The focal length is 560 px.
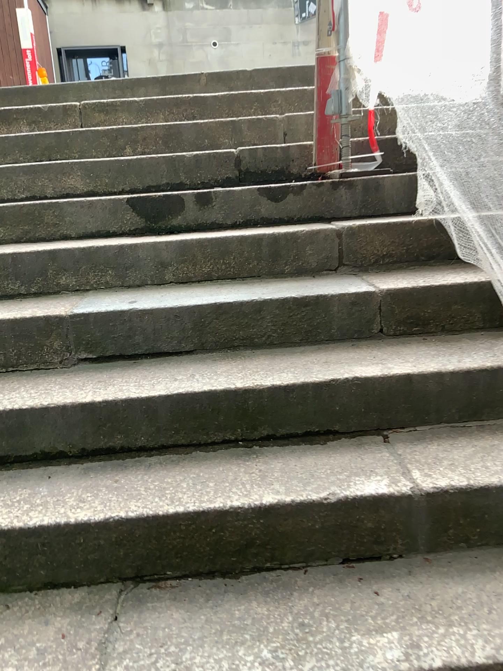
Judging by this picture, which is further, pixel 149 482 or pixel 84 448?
pixel 84 448

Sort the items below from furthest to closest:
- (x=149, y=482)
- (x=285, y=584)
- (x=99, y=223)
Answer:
(x=99, y=223)
(x=149, y=482)
(x=285, y=584)

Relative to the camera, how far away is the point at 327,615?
1.14 metres

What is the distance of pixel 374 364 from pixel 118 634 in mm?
952

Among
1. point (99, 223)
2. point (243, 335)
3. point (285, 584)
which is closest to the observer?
point (285, 584)

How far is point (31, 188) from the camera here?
260 cm

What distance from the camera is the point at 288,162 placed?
2.71m

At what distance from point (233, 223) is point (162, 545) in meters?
1.47

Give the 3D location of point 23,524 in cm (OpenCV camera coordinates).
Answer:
(-53, 45, 129)

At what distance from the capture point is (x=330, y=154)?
101 inches

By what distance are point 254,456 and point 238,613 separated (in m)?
0.42

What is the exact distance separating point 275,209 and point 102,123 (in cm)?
128

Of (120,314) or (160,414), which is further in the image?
(120,314)

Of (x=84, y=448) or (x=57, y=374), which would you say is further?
(x=57, y=374)

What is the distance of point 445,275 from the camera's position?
6.50 feet

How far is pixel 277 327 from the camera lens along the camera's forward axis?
185 centimetres

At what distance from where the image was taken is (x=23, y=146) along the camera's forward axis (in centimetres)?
283

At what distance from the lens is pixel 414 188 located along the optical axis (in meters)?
2.43

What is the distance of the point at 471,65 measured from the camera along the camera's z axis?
159 centimetres

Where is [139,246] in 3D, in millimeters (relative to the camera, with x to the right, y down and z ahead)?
(-426, -312, 2121)

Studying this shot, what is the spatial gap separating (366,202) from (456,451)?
52.9 inches

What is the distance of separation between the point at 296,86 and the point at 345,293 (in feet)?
6.32

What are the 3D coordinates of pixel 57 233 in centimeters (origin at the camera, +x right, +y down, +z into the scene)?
(-81, -40, 235)
